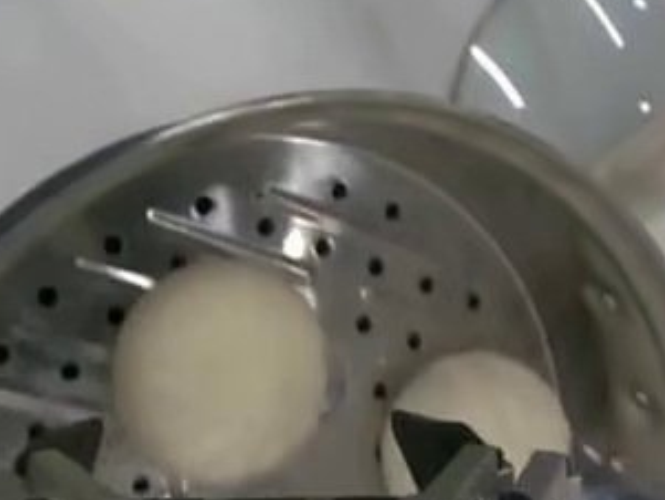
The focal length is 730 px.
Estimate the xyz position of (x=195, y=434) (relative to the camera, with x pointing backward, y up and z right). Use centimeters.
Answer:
(-21.9, -5.7, -4.2)

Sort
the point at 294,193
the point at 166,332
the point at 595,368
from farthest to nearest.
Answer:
the point at 595,368
the point at 294,193
the point at 166,332

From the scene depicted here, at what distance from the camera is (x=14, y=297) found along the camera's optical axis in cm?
22.9

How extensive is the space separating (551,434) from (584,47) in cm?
33.6

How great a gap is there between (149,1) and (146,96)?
0.054m

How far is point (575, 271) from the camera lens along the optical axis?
29.1cm

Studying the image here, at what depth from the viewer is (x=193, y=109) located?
41.4 centimetres

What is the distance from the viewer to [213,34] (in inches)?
16.48

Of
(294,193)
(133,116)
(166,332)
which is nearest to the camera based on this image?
(166,332)

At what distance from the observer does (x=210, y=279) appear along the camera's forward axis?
23.7 cm

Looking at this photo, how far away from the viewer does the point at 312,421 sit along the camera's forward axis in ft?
0.797

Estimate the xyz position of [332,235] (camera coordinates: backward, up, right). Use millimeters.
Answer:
(-283, 5, -1)

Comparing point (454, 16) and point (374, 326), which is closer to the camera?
point (374, 326)

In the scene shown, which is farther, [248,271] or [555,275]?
[555,275]

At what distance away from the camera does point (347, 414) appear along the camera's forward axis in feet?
0.957

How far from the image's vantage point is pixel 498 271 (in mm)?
319

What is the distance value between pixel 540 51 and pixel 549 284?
0.256m

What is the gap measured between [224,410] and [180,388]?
0.050 feet

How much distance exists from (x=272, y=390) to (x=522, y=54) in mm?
361

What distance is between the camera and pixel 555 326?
0.319 metres

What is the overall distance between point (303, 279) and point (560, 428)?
4.38 inches

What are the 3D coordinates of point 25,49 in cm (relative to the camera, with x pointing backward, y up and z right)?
(-37.1, 10.8, -16.5)
